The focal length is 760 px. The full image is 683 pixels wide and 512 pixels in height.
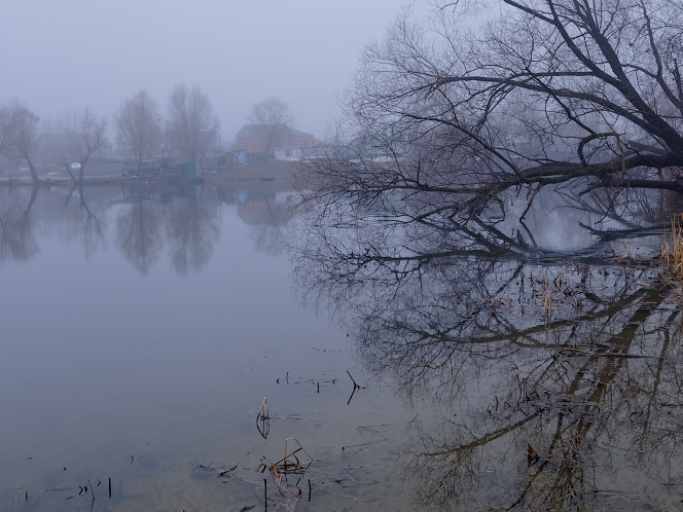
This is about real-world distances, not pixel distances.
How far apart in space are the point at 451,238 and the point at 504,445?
40.6 ft

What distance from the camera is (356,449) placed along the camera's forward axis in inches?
210

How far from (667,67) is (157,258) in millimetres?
11730

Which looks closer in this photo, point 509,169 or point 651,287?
point 651,287

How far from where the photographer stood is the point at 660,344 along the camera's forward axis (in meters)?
7.09

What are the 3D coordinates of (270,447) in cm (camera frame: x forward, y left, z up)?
(550, 49, -130)

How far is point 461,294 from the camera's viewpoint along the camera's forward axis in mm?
10807

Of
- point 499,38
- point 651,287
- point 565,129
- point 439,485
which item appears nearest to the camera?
point 439,485

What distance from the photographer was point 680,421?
5.20 m

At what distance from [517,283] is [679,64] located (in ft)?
25.5

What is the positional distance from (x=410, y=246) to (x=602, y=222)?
6211 millimetres

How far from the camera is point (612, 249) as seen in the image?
560 inches

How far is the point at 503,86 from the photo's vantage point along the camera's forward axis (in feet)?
50.1

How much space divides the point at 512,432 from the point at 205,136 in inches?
2899

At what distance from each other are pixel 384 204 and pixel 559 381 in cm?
1225

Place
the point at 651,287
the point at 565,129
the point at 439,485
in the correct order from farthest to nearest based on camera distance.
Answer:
the point at 565,129 > the point at 651,287 > the point at 439,485

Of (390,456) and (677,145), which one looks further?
(677,145)

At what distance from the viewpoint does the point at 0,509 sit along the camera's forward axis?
492 centimetres

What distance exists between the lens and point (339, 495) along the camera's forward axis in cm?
462

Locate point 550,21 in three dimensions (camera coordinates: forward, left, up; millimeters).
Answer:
(15663, -4493, 5044)

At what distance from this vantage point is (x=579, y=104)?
52.8 ft

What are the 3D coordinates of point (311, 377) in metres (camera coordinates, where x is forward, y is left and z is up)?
(7.25, 0.27, -1.10)

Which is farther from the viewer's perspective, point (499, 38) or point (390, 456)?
point (499, 38)
